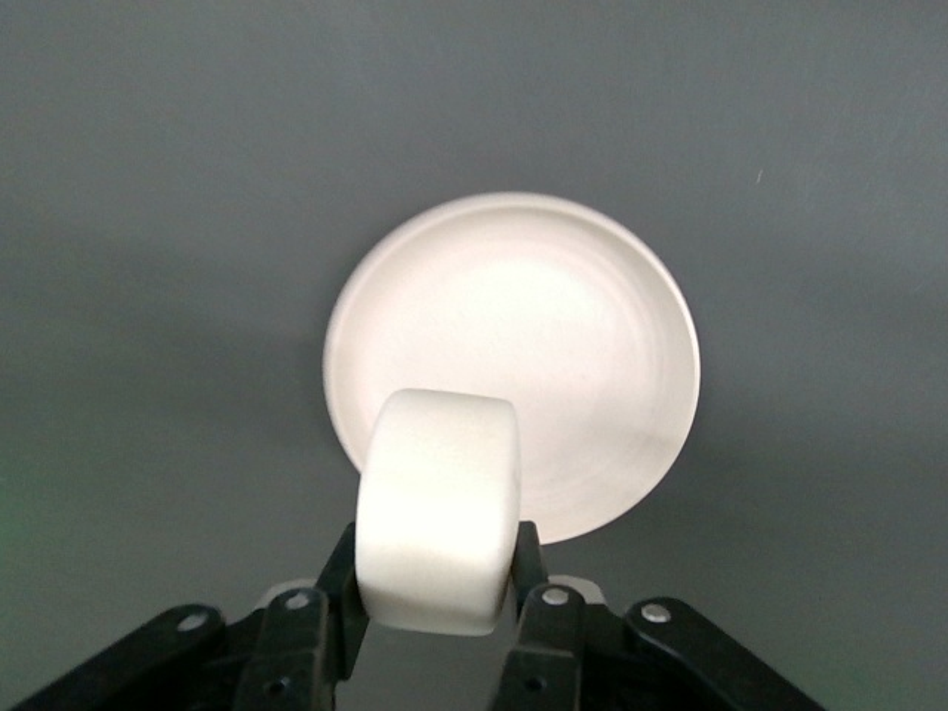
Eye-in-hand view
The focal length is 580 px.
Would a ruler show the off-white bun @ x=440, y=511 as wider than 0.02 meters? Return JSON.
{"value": true}

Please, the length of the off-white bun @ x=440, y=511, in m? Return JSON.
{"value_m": 0.059}

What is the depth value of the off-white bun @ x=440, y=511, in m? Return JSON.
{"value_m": 0.131}

